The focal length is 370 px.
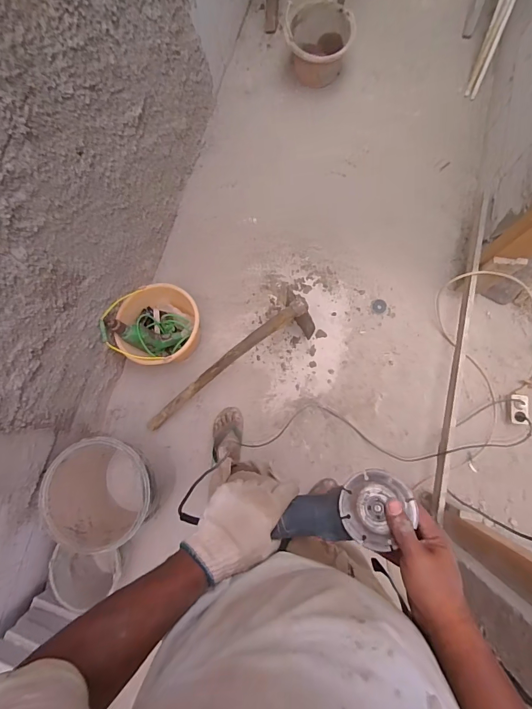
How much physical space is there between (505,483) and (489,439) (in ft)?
0.500

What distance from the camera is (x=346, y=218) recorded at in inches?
59.50

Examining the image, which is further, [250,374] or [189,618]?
[250,374]

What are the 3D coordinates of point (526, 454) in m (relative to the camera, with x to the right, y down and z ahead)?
(0.896, 0.340, 1.309)

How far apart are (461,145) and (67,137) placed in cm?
144.9

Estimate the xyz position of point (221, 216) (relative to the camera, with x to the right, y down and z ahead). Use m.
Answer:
(-0.184, -0.567, 1.505)

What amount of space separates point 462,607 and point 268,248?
4.233ft

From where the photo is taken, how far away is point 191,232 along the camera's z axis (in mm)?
1492

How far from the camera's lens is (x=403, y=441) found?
4.412 ft

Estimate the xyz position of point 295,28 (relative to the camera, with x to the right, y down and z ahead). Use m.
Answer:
(0.118, -1.319, 1.466)

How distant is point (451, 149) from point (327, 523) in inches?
63.13

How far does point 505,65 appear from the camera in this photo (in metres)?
1.388

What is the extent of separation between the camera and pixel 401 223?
149.7 cm

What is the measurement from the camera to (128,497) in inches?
54.38

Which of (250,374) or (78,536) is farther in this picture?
(250,374)

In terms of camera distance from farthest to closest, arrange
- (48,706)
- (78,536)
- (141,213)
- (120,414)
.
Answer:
(120,414), (141,213), (78,536), (48,706)

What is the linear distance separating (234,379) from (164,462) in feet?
1.293

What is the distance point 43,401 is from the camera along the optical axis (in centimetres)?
102.2

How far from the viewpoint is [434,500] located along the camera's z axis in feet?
3.820

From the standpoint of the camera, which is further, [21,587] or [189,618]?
[21,587]

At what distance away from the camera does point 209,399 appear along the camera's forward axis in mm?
1397

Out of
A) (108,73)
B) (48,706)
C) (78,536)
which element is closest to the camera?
(48,706)

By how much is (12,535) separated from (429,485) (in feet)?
4.245
